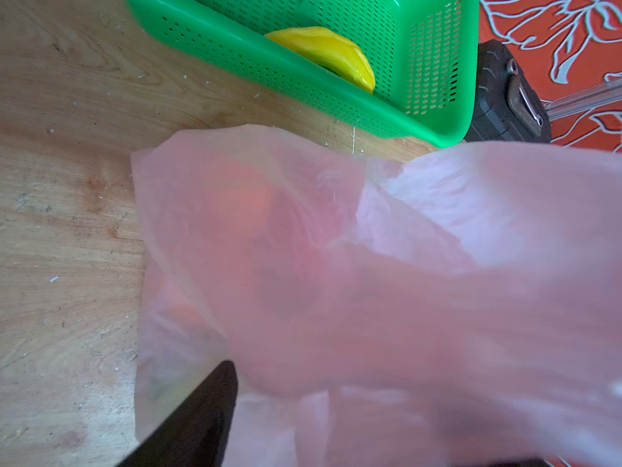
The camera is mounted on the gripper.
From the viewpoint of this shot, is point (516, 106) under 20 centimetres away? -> no
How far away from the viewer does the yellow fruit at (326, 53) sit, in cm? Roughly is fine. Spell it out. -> twenty-seven centimetres
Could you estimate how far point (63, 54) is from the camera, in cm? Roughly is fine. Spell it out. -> twenty-one centimetres
